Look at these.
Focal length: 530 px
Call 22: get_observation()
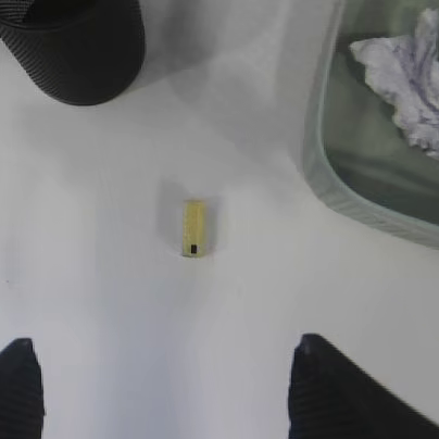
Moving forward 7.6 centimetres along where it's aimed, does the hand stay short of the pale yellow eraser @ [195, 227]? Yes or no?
yes
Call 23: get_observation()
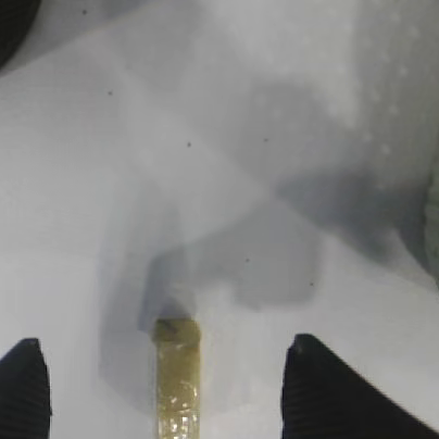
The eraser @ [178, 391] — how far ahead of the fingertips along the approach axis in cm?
~0.7 centimetres
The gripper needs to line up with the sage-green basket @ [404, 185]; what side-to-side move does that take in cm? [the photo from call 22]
right 14.8 centimetres
